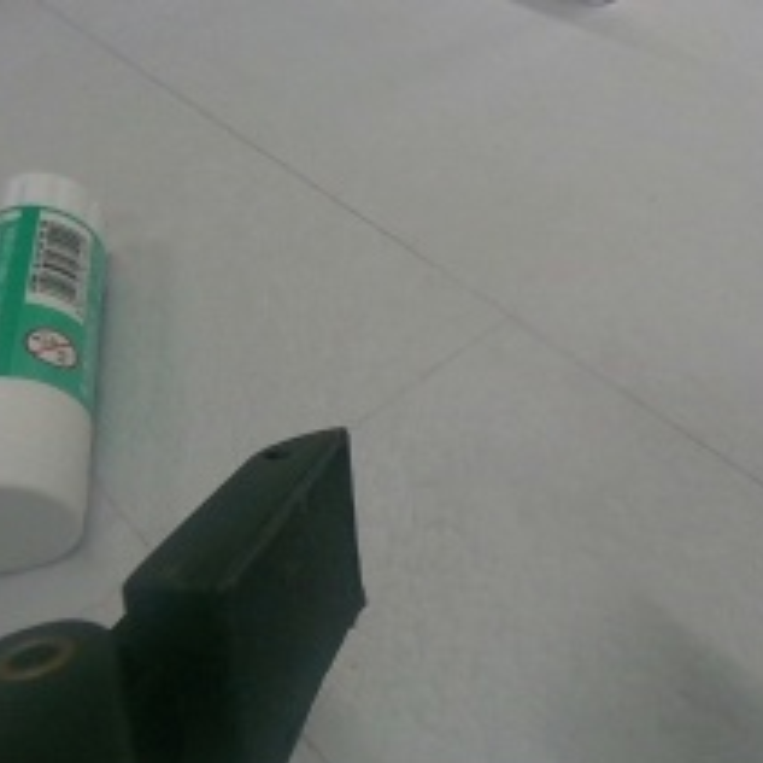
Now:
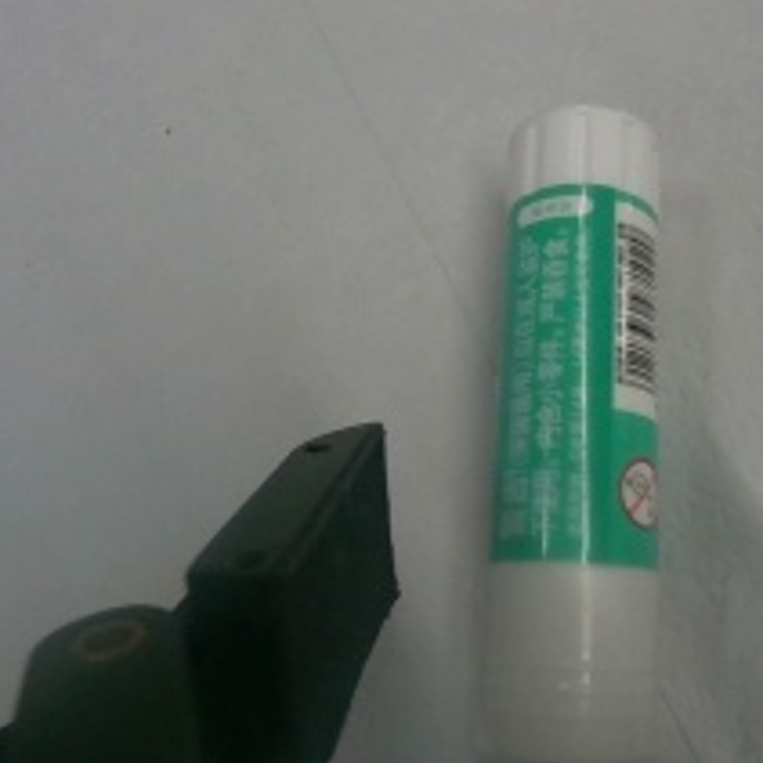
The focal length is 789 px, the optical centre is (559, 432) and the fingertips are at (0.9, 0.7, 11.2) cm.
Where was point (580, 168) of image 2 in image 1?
[18, 198]
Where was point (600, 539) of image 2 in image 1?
[0, 365]
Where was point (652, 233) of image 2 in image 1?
[82, 232]
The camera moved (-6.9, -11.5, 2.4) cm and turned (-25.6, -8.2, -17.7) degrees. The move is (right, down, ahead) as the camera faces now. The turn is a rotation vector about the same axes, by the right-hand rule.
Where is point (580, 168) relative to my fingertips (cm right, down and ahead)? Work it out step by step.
Match in image 1: (18, 198)
Lens distortion: small
Corrected for the turn = (18, 198) rotated by (25.6, 8.2, 17.7) degrees = (201, -426)
Parallax in y = -426 - 168 = -594 px
Pixels from centre = -426 - 432 = -858 px
Depth = (focal length * move down - pixels from centre * move ahead) / parallax = (789 * (-11.5) - (-858) * 2.4) / (-594) = (-9073.5 - (-2059.2)) / (-594) = -7014.3 / (-594) = 11.8 cm
Right of the camera = (x - centre x) * depth / focal length = (580 - 559) * 11.8 / 789 = 0.3 cm
Down from the camera = (y - centre y) * depth / focal length = (168 - 432) * 11.8 / 789 = -3.9 cm
Offset = (right, down, depth) - fingertips = (0.3, -3.9, 11.8) - (0.9, 0.7, 11.2) = (-0.6, -4.6, 0.6) cm
Between the fingers? no
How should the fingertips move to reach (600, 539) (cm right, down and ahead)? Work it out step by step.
Match in image 1: (0, 365)
Lens distortion: small
Corrected for the turn = (0, 365) rotated by (25.6, 8.2, 17.7) degrees = (172, -183)
Parallax in y = -183 - 539 = -722 px
Pixels from centre = -183 - 432 = -615 px
Depth = (focal length * move down - pixels from centre * move ahead) / parallax = (789 * (-11.5) - (-615) * 2.4) / (-722) = (-9073.5 - (-1476)) / (-722) = -7597.5 / (-722) = 10.5 cm
Right of the camera = (x - centre x) * depth / focal length = (600 - 559) * 10.5 / 789 = 0.5 cm
Down from the camera = (y - centre y) * depth / focal length = (539 - 432) * 10.5 / 789 = 1.4 cm
Offset = (right, down, depth) - fingertips = (0.5, 1.4, 10.5) - (0.9, 0.7, 11.2) = (-0.4, 0.7, -0.7) cm
Between the fingers? yes
